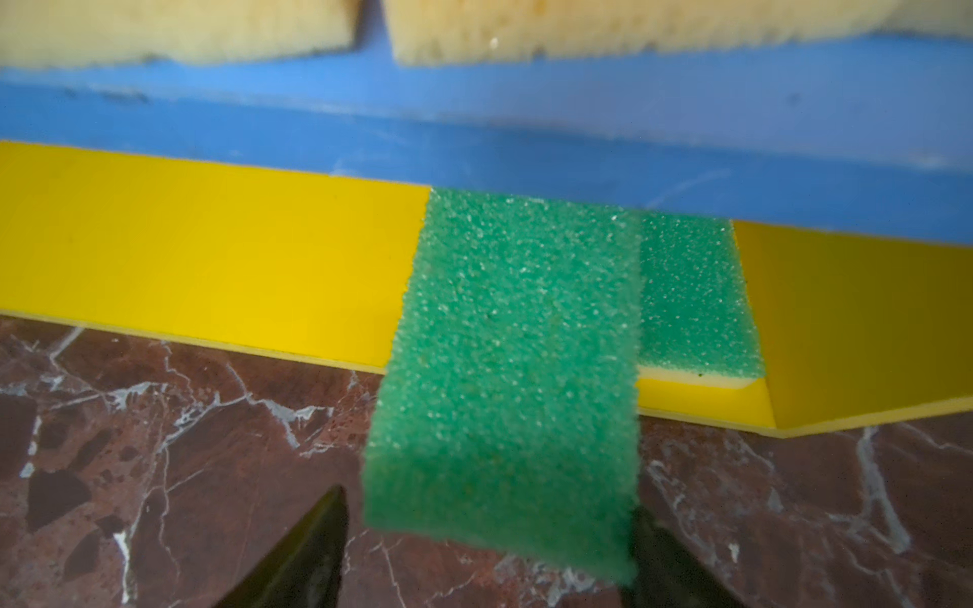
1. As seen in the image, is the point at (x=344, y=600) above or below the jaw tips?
Below.
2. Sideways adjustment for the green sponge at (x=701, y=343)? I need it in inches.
right: 3.9
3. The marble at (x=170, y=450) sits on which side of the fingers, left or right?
left
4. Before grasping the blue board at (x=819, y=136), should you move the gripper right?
Yep.
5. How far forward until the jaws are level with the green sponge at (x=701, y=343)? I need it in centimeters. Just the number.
6.8
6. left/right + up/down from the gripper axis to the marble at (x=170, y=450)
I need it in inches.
left: 5.8 / down: 1.7
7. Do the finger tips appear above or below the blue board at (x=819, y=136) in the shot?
Below.
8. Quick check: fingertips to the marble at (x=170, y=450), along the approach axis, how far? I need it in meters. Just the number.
0.055
